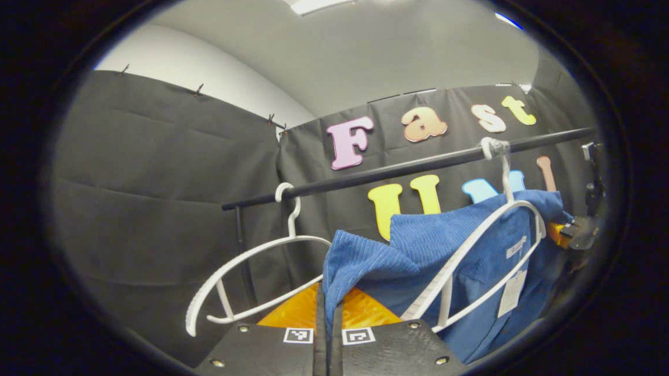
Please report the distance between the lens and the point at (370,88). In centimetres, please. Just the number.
220.4
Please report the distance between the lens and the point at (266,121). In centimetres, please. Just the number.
119.0
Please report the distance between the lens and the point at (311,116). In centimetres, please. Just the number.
254.0
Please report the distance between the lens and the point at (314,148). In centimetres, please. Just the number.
107.6
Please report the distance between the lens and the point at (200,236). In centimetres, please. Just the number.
59.9
